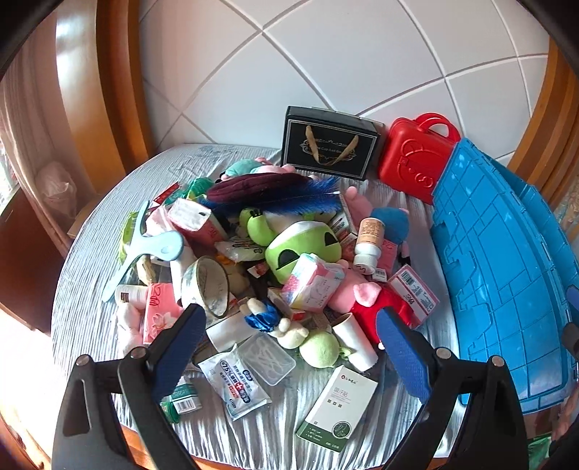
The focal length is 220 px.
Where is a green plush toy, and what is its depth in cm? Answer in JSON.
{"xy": [306, 235], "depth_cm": 36.8}
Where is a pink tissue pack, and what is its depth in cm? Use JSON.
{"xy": [314, 280], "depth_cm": 31.8}
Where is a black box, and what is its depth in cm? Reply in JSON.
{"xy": [332, 131], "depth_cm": 56.0}
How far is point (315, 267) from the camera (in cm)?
31.4
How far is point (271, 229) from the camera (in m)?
0.412
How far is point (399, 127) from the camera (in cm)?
53.2
